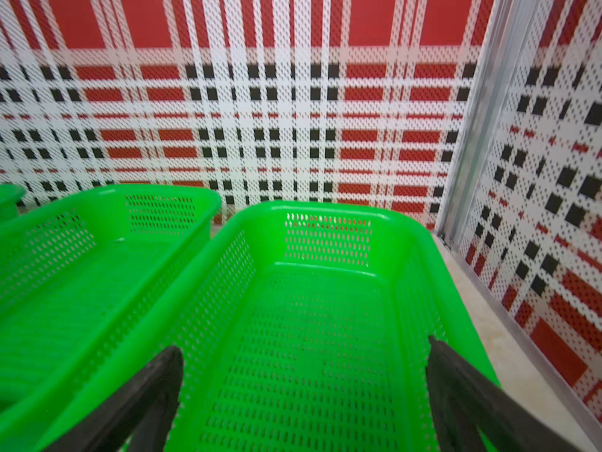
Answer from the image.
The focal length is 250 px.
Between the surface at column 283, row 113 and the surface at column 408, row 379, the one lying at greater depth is the surface at column 283, row 113.
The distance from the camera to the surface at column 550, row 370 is 33.0 cm.
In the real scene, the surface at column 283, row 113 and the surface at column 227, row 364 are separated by 39.6 cm, point to point.
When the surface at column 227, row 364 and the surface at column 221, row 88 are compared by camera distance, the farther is the surface at column 221, row 88.
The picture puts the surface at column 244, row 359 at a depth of 28.1 cm.
